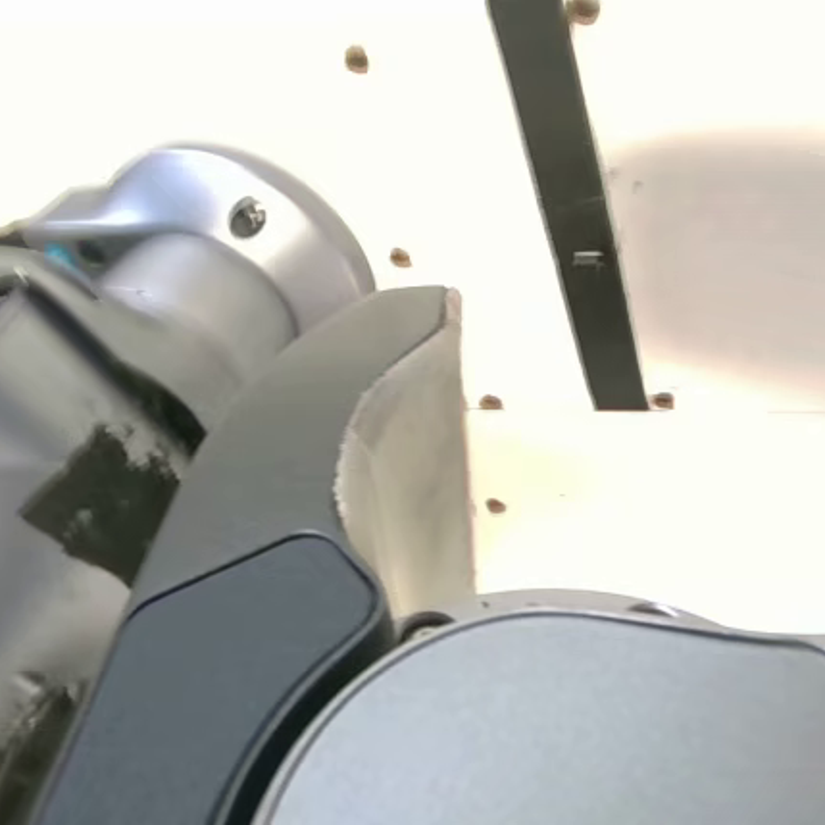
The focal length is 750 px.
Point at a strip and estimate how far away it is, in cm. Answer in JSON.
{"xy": [568, 191], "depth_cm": 21.8}
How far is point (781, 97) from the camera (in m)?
0.183
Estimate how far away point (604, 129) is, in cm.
20.2
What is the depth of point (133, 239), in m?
0.246
